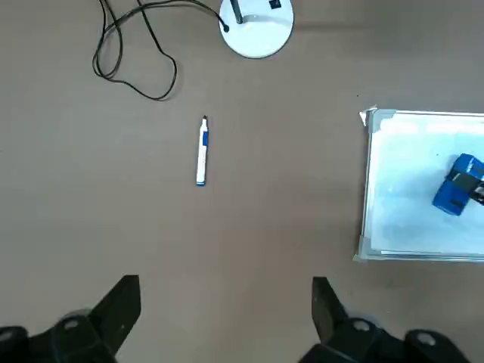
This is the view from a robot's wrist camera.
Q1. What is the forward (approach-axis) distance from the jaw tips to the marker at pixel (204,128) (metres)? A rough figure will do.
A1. 0.43

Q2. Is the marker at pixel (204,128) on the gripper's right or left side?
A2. left

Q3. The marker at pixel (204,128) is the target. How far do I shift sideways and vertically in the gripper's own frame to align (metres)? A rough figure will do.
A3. left by 0.07, then up by 0.11

